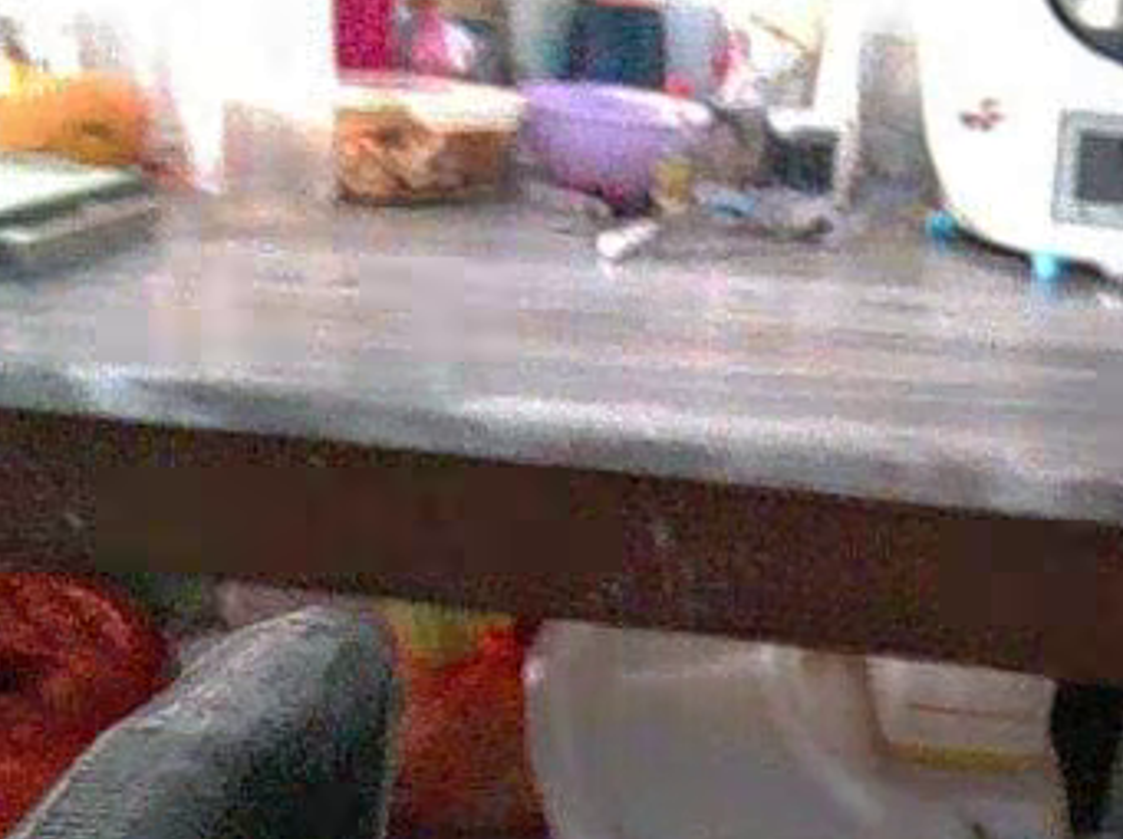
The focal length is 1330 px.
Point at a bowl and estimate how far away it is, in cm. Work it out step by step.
Position in the image: (601, 133)
Edge pixels: (525, 131), (674, 154)
Apparent span = √((674 − 525)² + (154 − 131)²) = 151 px
Actual span ≈ 10.6 cm
Depth = focal length × actual span ÷ apparent span = 1330 × 10.6 ÷ 151 = 93.4 cm
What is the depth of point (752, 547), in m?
0.51
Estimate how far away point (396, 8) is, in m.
0.98
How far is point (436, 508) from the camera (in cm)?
50.7
